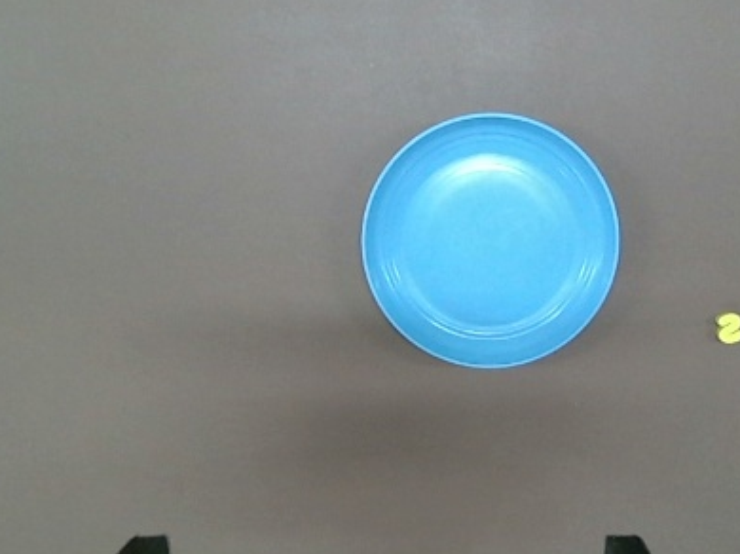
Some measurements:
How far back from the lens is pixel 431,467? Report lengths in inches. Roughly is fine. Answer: 24
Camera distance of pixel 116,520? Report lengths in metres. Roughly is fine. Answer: 0.65
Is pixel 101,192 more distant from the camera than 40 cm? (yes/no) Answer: Yes
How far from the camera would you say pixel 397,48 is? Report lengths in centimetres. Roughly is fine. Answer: 57
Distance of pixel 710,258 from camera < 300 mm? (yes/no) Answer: No
